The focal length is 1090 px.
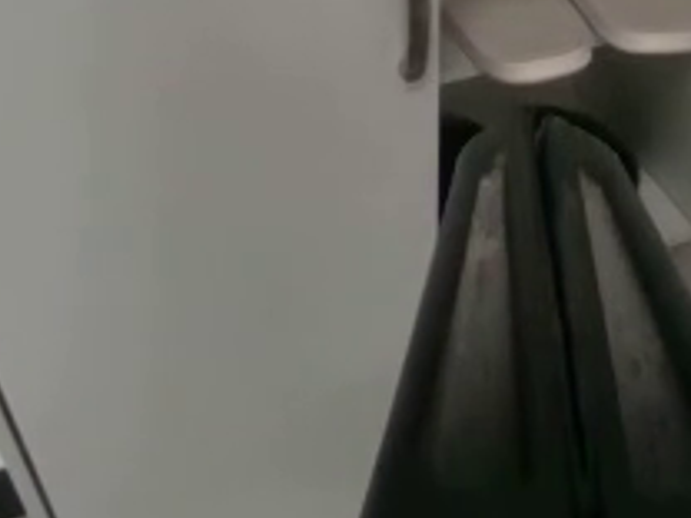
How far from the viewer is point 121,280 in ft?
1.64

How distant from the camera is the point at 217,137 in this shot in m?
0.47

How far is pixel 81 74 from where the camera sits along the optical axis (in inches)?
16.65

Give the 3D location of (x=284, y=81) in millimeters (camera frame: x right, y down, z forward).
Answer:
(-26, -75, 458)

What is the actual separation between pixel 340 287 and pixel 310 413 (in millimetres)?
95

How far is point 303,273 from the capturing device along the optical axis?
0.54 meters

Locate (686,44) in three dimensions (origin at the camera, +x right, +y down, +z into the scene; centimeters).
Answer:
(18.3, -11.6, 56.8)

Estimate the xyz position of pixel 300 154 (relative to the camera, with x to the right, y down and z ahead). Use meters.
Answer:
(-0.020, -0.047, 0.488)

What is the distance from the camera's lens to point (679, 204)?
0.76m

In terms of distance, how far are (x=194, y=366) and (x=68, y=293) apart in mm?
86

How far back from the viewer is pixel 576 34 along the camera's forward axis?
1.885 ft

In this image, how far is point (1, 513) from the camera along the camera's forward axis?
0.98 metres

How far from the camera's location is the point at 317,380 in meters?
0.60

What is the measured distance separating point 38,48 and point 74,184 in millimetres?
66

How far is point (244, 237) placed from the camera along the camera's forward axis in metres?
0.51
